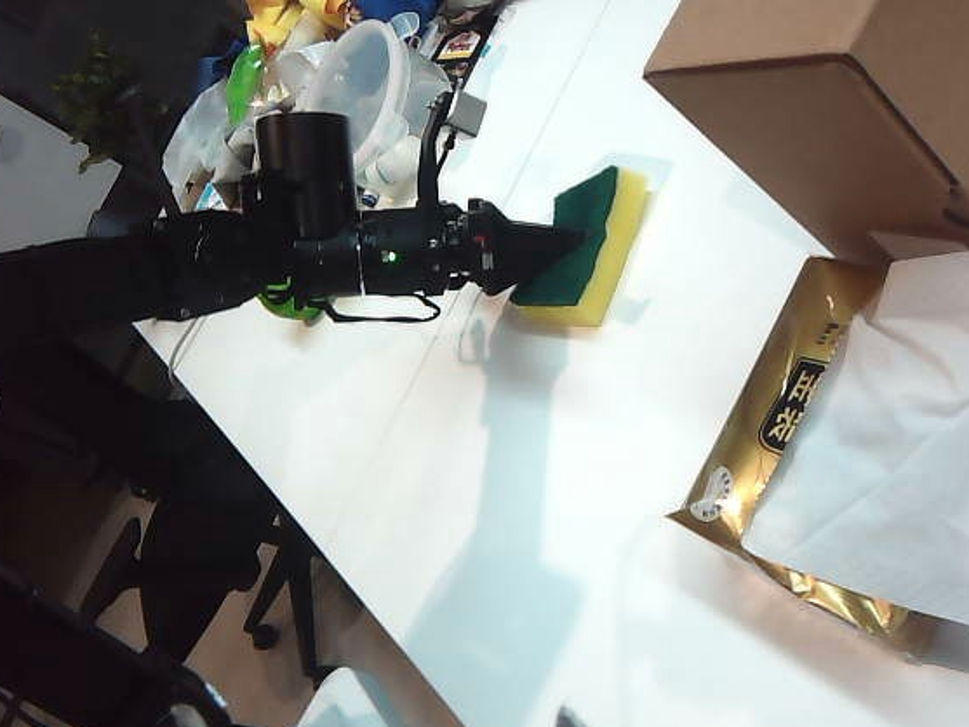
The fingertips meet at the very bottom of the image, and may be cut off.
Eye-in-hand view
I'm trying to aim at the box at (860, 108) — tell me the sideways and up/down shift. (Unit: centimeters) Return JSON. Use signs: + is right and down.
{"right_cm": 12.2, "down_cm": -3.7}

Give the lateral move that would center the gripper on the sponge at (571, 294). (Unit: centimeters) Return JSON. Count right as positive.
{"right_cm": 7.4}

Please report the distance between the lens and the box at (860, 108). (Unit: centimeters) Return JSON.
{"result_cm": 23.2}

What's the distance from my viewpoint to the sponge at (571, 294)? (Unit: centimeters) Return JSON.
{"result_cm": 51.7}

